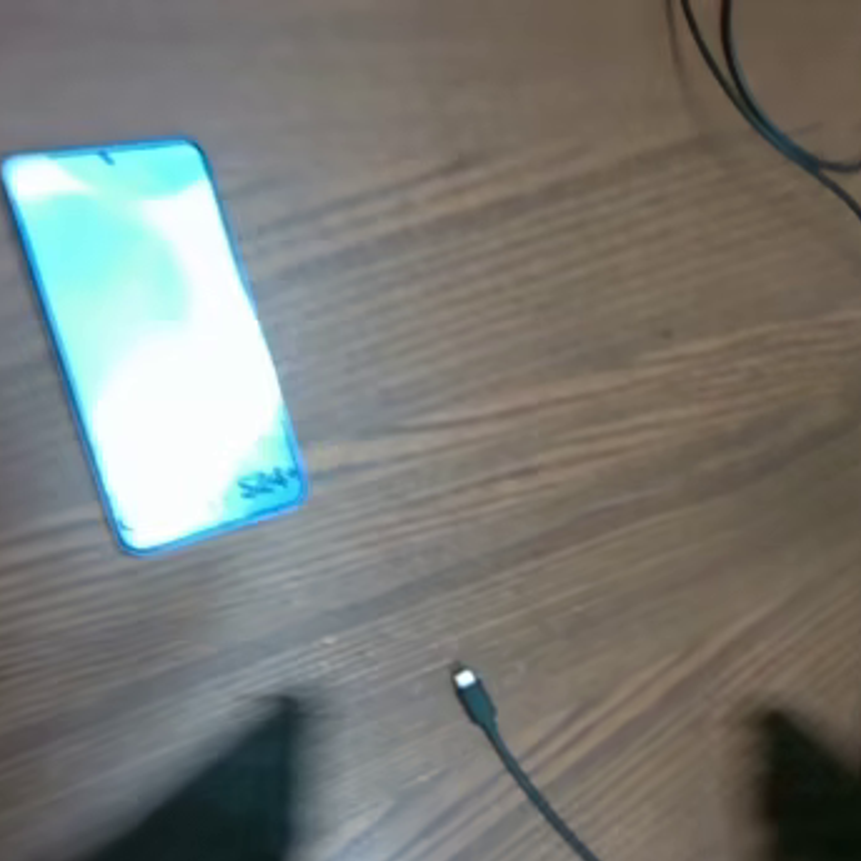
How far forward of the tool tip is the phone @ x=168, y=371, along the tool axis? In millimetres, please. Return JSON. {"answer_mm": 231}
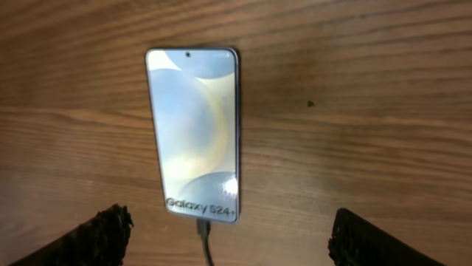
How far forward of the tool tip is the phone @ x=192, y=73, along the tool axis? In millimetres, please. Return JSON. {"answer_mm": 111}
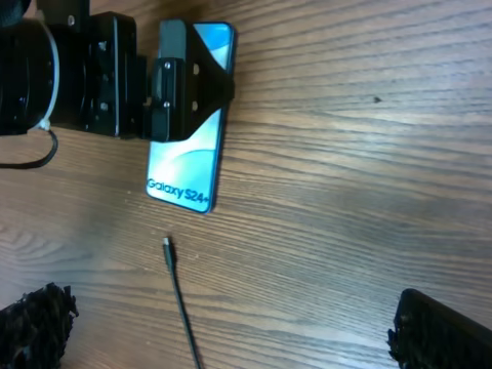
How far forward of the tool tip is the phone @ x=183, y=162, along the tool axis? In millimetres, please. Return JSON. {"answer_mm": 201}
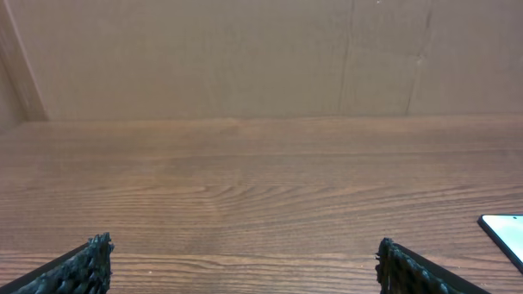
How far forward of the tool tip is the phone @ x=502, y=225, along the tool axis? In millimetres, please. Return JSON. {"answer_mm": 173}
